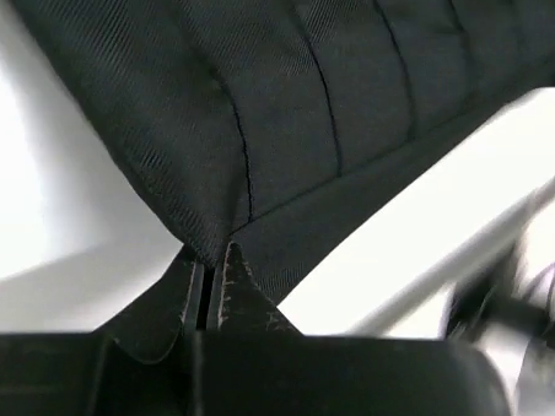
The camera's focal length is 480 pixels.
(1) Need to know the nearer one: the surface at (419, 66) or the clothing @ (314, 34).
Solution: In this photo, of the surface at (419, 66) and the clothing @ (314, 34), the one closer to the camera is the clothing @ (314, 34).
(2) what is distance of the surface at (483, 84) to the camera
In mm, please.
Solution: The surface at (483, 84) lies at roughly 302 mm from the camera.
(3) Can you measure the clothing @ (314, 34) to the surface at (419, 66)? In mm, please.
Solution: The Euclidean distance from the clothing @ (314, 34) to the surface at (419, 66) measures 76 mm.
(4) Assess if the surface at (404, 203) is at a larger distance from the camera than the surface at (249, 44).
Solution: Yes.
(5) Compare the depth of the surface at (280, 21) and the surface at (365, 106); which is closer to the camera?
Solution: In the comparison between the surface at (280, 21) and the surface at (365, 106), the closer to the camera is the surface at (280, 21).
(6) Work out how far the surface at (263, 46) is from the camera's viewpoint. In mm, please.
Solution: From where the picture was taken, the surface at (263, 46) is about 192 mm away.
